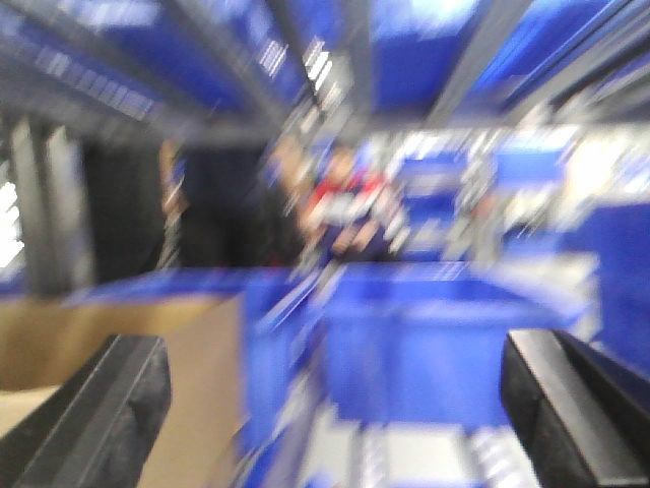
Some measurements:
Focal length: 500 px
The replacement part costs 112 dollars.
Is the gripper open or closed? The gripper is open.
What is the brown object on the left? It looks like a cardboard box.
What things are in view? Blue bins, a cardboard box, people, gripper fingers, metal rails
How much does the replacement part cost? The replacement part costs 112 dollars.
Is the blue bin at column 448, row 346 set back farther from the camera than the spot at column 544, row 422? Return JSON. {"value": true}
